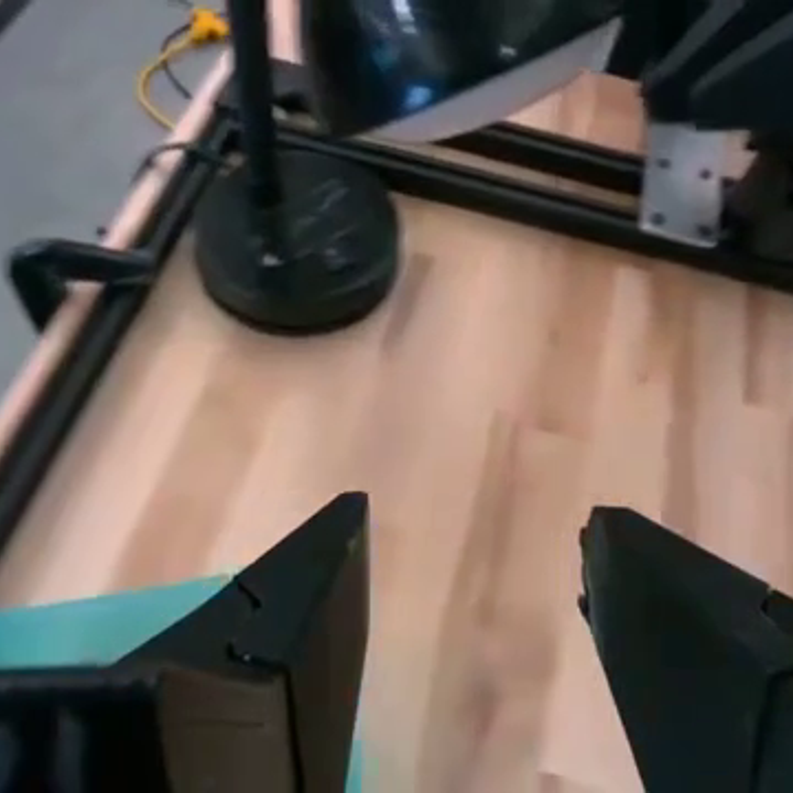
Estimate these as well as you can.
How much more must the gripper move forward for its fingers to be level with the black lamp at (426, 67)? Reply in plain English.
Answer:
The black lamp at (426, 67) lies ahead of the gripper tips, along the gripper axis, by 12.9 cm.
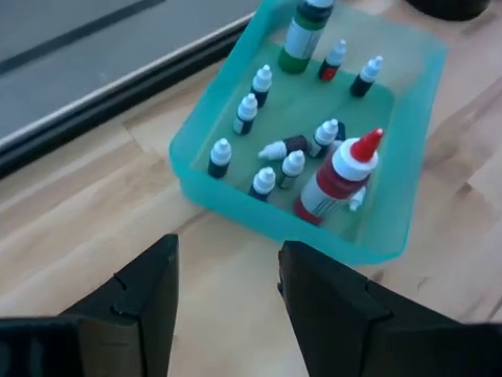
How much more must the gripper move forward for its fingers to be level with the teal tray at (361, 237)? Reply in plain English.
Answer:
The teal tray at (361, 237) lies ahead of the gripper tips, along the gripper axis, by 17.7 cm.
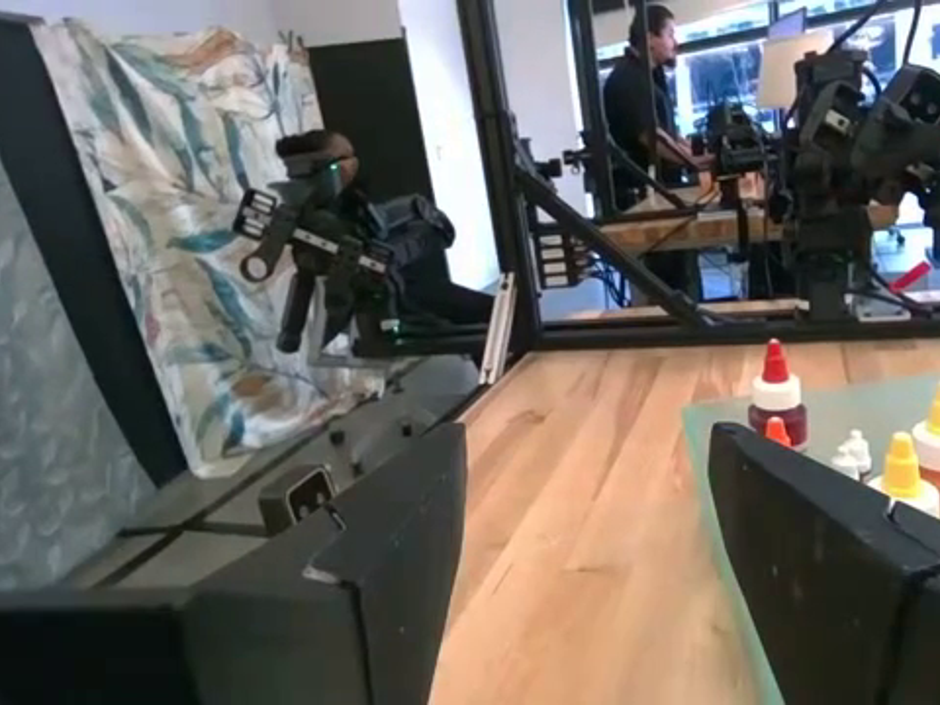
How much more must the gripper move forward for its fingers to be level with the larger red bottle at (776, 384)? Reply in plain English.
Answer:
The larger red bottle at (776, 384) lies ahead of the gripper tips, along the gripper axis, by 25.4 cm.
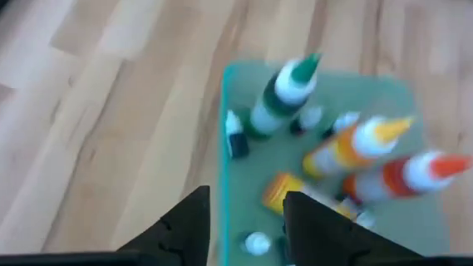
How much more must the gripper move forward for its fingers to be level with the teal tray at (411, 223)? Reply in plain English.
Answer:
The teal tray at (411, 223) lies ahead of the gripper tips, along the gripper axis, by 14.9 cm.
